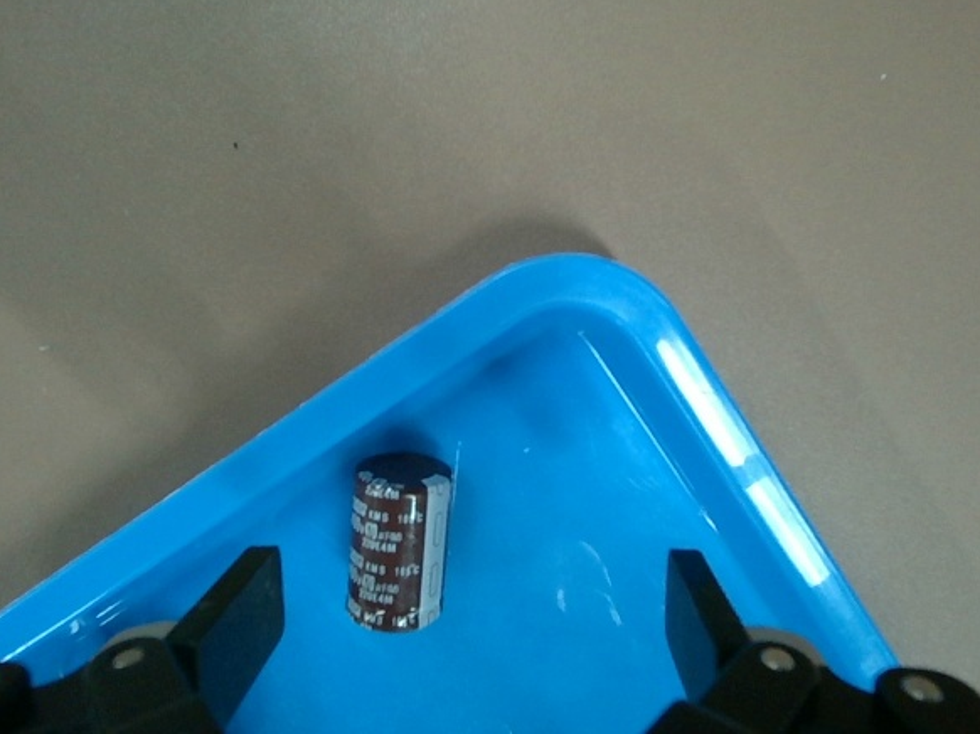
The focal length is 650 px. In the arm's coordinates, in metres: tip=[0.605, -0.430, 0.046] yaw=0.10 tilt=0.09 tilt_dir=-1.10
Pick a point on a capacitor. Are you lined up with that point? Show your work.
Capacitor: at (399, 489)
Spot straight below the gripper: (479, 502)
Error right in the image ~ -0.020 m
Error up in the image ~ 0.017 m
Image right, in the arm's axes = (cos(yaw), sin(yaw)) = (cos(0.10), sin(0.10)) = (0.995, 0.100)
Image up, in the arm's axes = (-sin(yaw), cos(yaw)) = (-0.100, 0.995)
Move = error right * image right + error up * image up = -0.020 * (0.995, 0.100) + 0.017 * (-0.100, 0.995) = (-0.022, 0.015) m
Target = tip + move = (0.605, -0.430) + (-0.022, 0.015) = (0.583, -0.415) m
Distance to move = sqrt((-0.022)**2 + 0.015**2) = 0.027 m
Lined up (within 0.02 m)? 0.027 >= 0.02, so no
